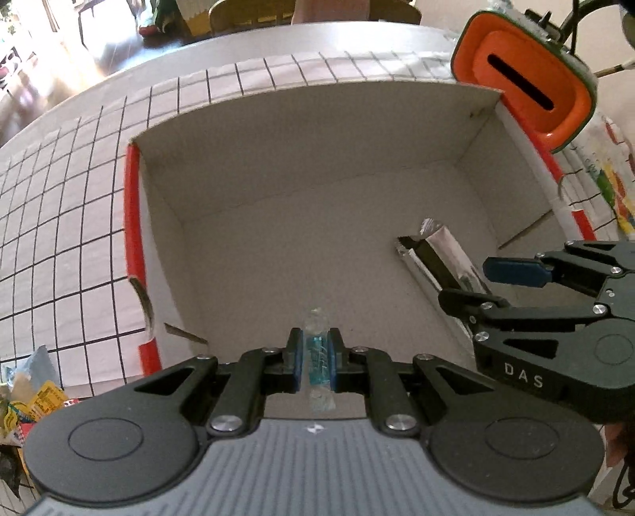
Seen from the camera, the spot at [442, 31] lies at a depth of 0.41 metres.
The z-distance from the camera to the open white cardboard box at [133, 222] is 0.12 metres.
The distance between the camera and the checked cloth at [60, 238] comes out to 0.22 metres.
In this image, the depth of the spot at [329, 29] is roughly 0.36 metres.
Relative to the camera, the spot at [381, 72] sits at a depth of 0.32 metres.
